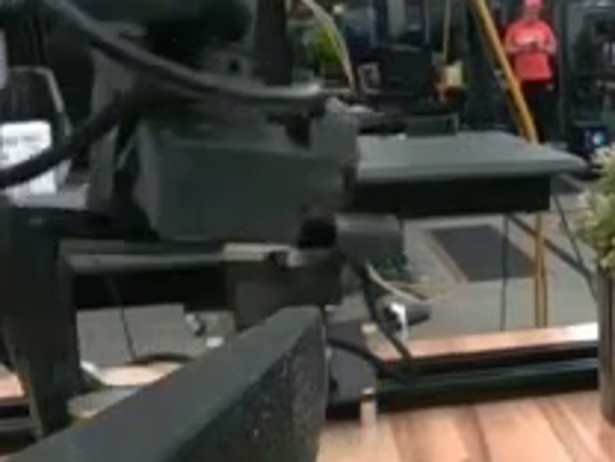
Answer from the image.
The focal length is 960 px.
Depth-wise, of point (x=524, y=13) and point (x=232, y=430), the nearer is point (x=232, y=430).
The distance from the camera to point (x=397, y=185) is one thousand one hundred millimetres.
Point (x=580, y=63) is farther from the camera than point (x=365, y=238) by four thousand three hundred ninety-six millimetres.
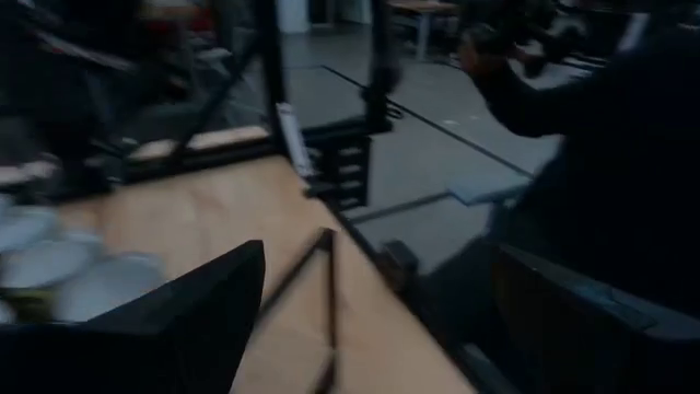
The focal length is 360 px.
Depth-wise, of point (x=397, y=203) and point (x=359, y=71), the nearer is point (x=397, y=203).
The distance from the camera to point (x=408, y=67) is four thousand seven hundred seventy-nine millimetres.
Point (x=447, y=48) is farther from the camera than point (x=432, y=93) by one thousand one hundred thirty-four millimetres.
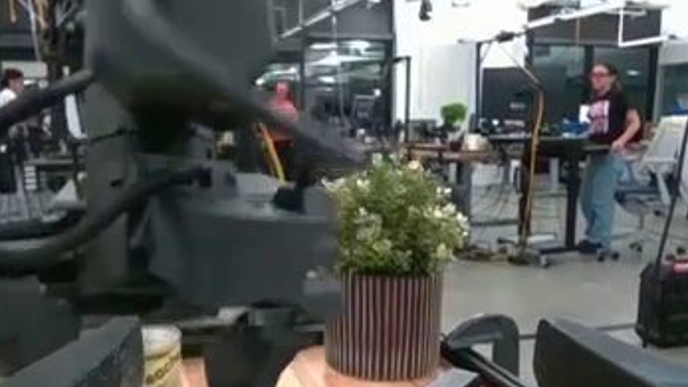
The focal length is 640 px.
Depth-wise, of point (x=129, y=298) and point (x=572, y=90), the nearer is point (x=129, y=298).
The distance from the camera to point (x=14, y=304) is two hundred twelve millimetres.
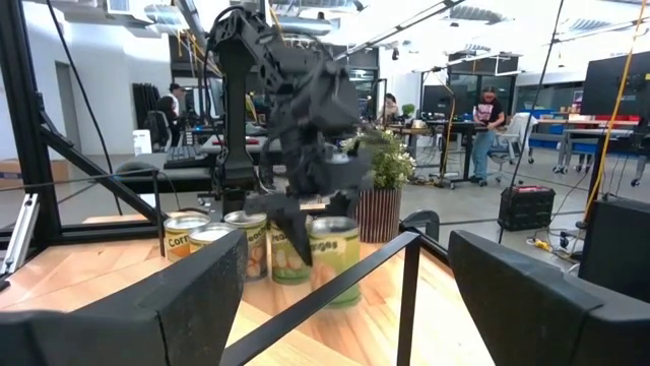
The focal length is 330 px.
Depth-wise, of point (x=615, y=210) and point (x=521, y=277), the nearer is point (x=521, y=277).
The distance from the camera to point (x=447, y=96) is four thousand seven hundred millimetres.
